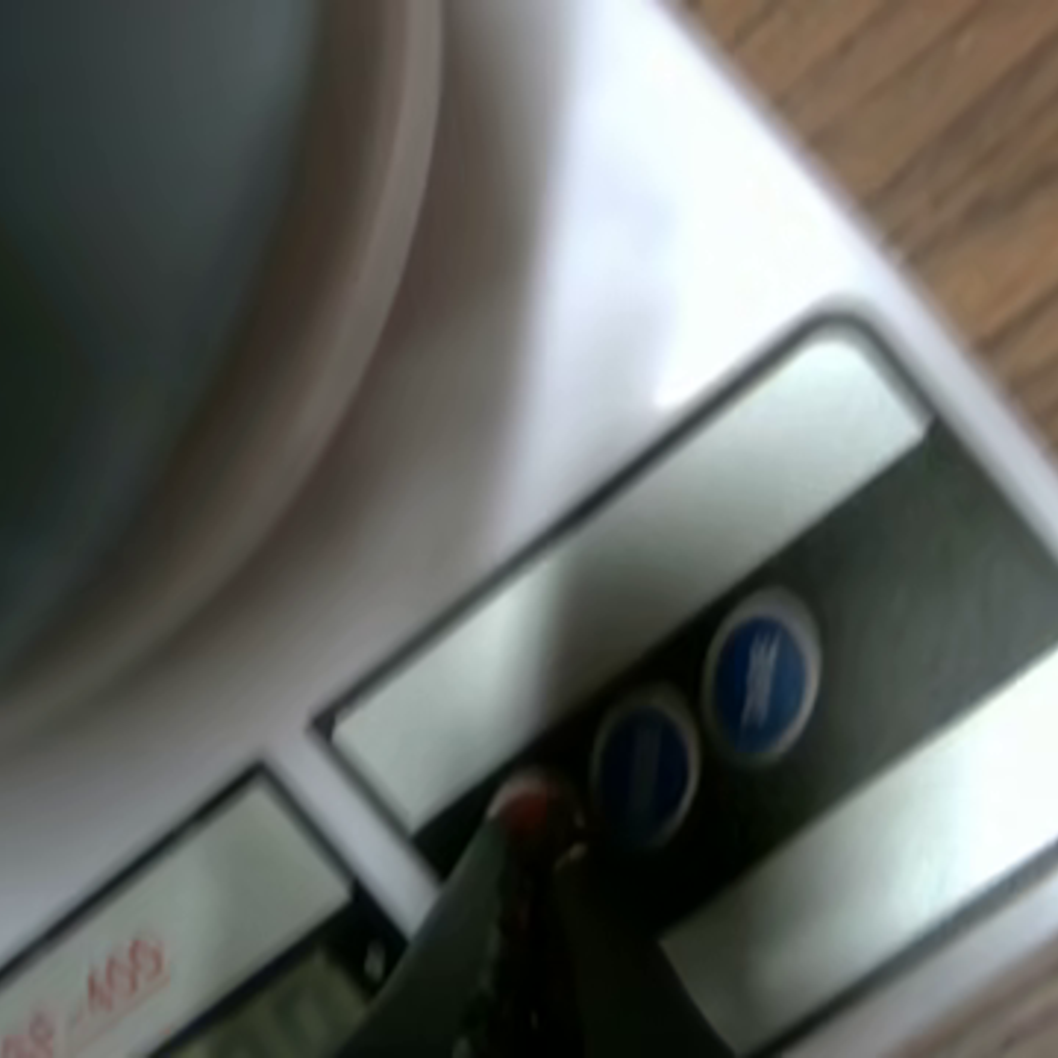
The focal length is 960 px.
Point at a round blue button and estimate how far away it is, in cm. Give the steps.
Position in the image: (765, 650)
Opposite edges: (762, 592), (762, 762)
Size in the image = 762 - 592 = 170 px
Actual size ≈ 1.7 cm
Depth = focal length · actual size / size in the image = 960 · 1.7 / 170 = 9.6 cm
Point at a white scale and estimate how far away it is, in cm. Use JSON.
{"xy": [680, 415], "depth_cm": 9.2}
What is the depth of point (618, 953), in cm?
6.6
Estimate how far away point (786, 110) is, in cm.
11.2
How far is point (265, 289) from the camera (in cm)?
9.1
